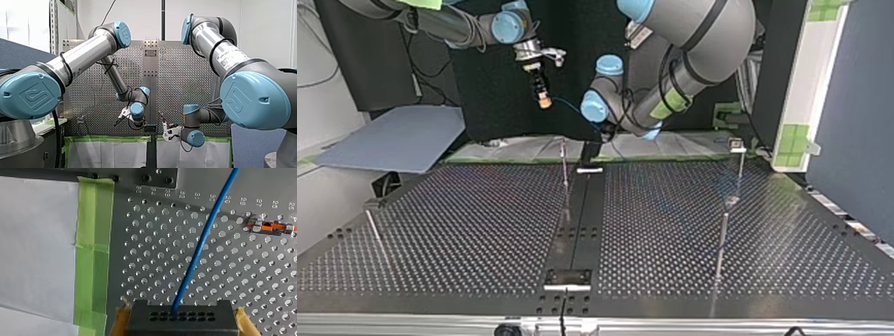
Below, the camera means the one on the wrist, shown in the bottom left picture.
the point at 51,180 camera depth:
46.1 cm
distance from camera to the point at 4,202:
48.6 cm
the point at 261,308 or the point at 36,231 nearer camera:
the point at 261,308
the point at 93,240 depth estimate:
45.4 cm
the point at 204,190 camera depth:
40.9 cm
sensor-to-point at 84,168 distance:
44.9 cm
distance between the point at 36,231 and the point at 204,190:
25.1 cm
